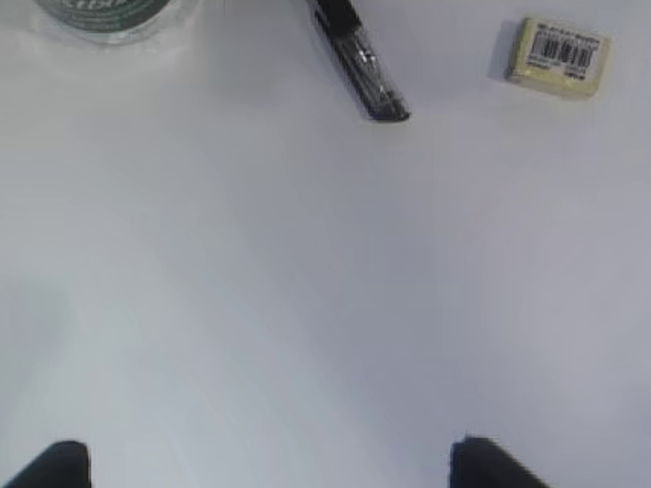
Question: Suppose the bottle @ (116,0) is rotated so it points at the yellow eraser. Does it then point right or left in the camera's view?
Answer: right

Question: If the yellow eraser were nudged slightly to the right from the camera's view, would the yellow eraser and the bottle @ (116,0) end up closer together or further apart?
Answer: further apart

